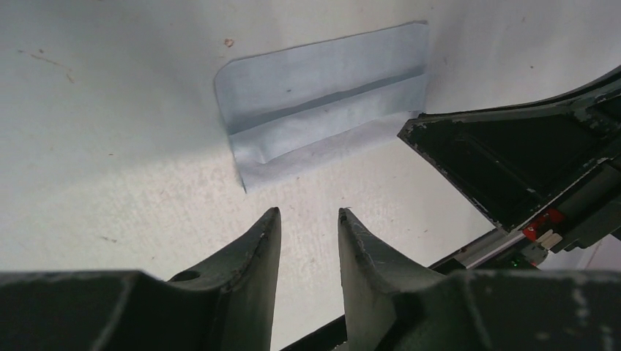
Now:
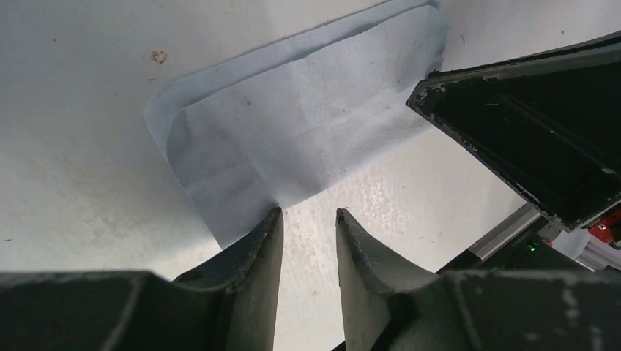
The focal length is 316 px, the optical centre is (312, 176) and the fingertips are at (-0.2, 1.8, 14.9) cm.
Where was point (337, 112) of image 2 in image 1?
[348, 112]
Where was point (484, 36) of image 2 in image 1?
[463, 62]
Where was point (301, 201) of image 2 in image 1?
[310, 169]
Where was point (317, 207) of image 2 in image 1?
[322, 178]
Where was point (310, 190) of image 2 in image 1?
[318, 161]
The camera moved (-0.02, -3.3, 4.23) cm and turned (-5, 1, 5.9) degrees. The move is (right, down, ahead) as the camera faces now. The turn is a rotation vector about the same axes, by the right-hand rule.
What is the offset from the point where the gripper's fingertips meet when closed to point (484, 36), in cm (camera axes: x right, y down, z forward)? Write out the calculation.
Same point in image 1: (463, 62)
Lens distortion: small
Corrected for the turn = (463, 62) rotated by (5, -1, -5.9) degrees = (448, 15)
Disparity in x = 448 − 484 = -36 px
Pixels from centre = 448 − 312 = 136 px
Depth = (focal length × move right − pixels from centre × move ahead) / disparity = (316 × (-0.02) − 136 × 4.23) / (-36) = (-6.32 − 575.28) / (-36) = -581.6 / (-36) = 16.2 cm
Right of the camera ≈ 9.0 cm
Down from the camera ≈ -7.2 cm
Offset = (right, down, depth) − fingertips = (9.0, -7.2, 16.2) − (-0.2, 1.8, 14.9) = (9.2, -9.0, 1.3) cm
Would the fingertips close on that exact spot? no
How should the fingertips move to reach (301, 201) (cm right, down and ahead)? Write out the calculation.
Same point in image 1: (310, 169)
Lens distortion: small
Corrected for the turn = (310, 169) rotated by (5, -1, -5.9) degrees = (302, 142)
Disparity in y = 142 − 201 = -59 px
Pixels from centre = 142 − 176 = -34 px
Depth = (focal length × move down − pixels from centre × move ahead) / disparity = (316 × (-3.3) − (-34) × 4.23) / (-59) = (-1042.8 − (-143.82)) / (-59) = -898.98 / (-59) = 15.2 cm
Right of the camera = (x − centre x) × depth / focal length = (301 − 312) × 15.2 / 316 = -0.5 cm
Down from the camera = (y − centre y) × depth / focal length = (201 − 176) × 15.2 / 316 = 1.2 cm
Offset = (right, down, depth) − fingertips = (-0.5, 1.2, 15.2) − (-0.2, 1.8, 14.9) = (-0.3, -0.6, 0.3) cm
Would the fingertips close on that exact spot? maybe
